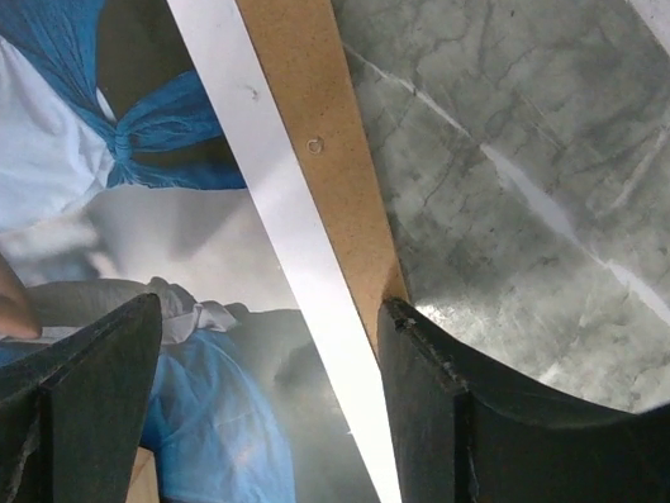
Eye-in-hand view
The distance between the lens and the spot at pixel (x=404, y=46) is 12.7 centimetres.
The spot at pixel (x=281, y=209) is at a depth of 14.7 centimetres.
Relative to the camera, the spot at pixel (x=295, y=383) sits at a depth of 17.3 centimetres.
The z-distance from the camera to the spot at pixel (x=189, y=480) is 20.3 centimetres.
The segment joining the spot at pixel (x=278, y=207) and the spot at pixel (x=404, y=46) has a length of 5.1 centimetres.
